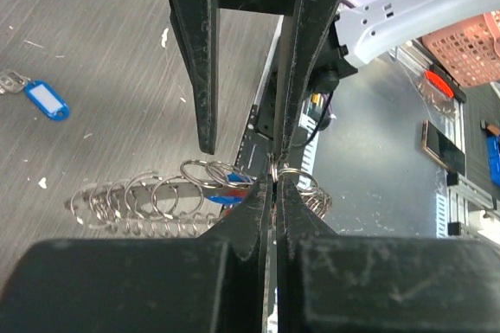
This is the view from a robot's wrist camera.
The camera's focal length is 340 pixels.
The pink basket has a depth from the camera of 33.1 inches.
Relative to the camera, the blue tag located at column 39, row 91 sits at a depth of 13.9 inches.
The span of the blue tag located at column 39, row 91 from edge to edge is 0.9 inches.
Measured point to point, the blue tag located at column 39, row 91 and the pink basket located at column 473, row 49 are 35.7 inches apart.
